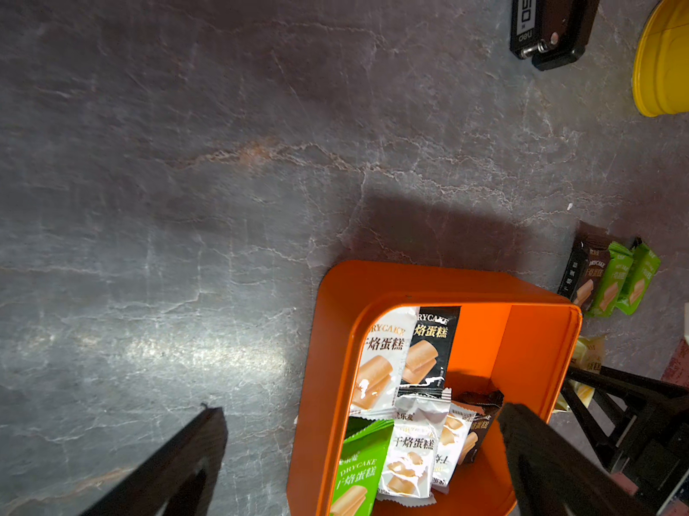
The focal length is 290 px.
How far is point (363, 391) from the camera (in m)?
0.170
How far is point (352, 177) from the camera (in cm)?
17.0
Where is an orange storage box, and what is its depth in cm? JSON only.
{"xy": [518, 330], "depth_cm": 25.8}
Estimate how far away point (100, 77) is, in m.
0.115
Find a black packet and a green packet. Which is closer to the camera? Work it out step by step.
Black packet: pixel (486, 403), depth ≈ 25.3 cm
Green packet: pixel (621, 260), depth ≈ 30.5 cm
Depths: 25.3 < 30.5
Closer: black packet
